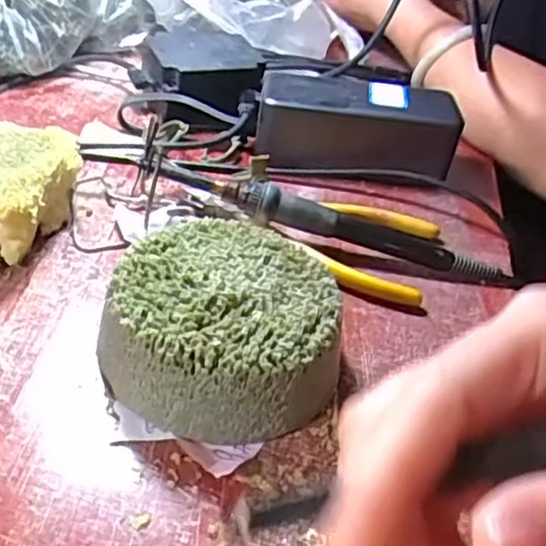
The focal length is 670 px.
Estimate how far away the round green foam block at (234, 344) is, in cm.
30.4
